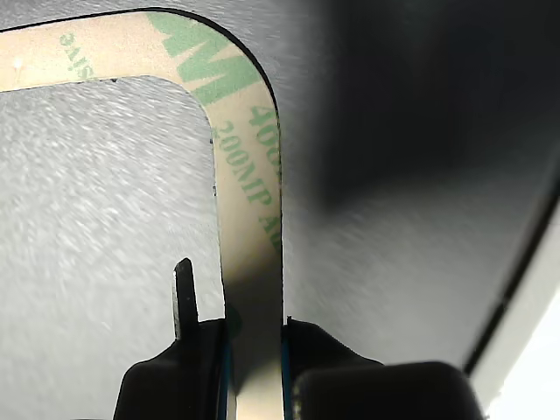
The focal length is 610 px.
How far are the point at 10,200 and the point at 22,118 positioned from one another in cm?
2.5

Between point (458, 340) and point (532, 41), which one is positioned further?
point (458, 340)

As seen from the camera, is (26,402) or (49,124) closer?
(49,124)

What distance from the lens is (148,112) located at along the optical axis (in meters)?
0.14

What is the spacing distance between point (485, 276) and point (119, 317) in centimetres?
10.4

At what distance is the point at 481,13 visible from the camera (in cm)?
12.4

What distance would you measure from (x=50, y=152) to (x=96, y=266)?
0.04 metres

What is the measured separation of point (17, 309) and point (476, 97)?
0.472ft

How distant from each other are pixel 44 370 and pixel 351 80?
5.22 inches

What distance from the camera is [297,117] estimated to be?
0.451 feet

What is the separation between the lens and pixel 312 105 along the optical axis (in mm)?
136

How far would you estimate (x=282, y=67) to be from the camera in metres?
0.13

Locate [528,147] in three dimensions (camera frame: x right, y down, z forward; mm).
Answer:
(60, -19, 141)

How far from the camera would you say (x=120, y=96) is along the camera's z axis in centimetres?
13.3

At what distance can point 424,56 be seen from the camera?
12.9cm

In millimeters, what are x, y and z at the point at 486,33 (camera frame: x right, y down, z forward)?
(46, -44, 127)

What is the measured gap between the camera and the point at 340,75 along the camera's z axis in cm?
13.2

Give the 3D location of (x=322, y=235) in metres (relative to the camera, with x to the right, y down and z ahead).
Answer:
(0.008, 0.003, 0.154)

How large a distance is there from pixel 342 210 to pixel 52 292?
8.7 centimetres

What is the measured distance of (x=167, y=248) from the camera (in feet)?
0.51

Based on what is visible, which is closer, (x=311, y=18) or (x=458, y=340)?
(x=311, y=18)
